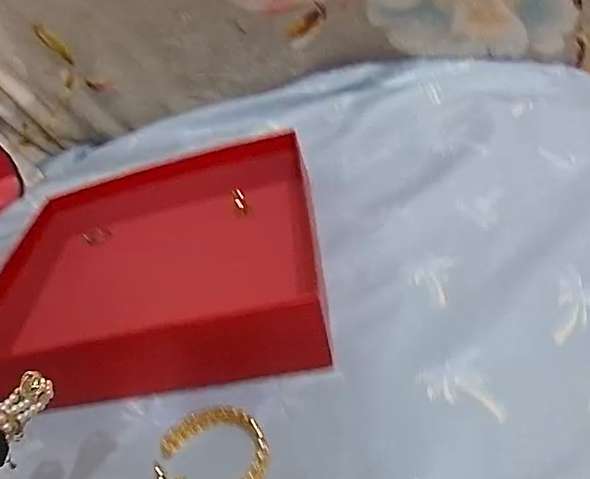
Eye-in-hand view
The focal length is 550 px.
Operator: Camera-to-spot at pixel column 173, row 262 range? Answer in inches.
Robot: 17 inches
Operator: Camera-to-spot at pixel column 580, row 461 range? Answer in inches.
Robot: 8 inches
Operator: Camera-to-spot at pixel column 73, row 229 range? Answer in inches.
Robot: 20 inches
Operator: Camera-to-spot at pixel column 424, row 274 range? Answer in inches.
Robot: 14 inches
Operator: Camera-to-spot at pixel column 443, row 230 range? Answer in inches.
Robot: 15 inches
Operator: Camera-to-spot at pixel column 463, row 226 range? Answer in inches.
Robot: 15 inches
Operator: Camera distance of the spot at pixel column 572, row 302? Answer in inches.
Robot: 12 inches
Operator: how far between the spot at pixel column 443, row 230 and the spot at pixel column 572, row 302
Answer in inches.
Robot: 4 inches
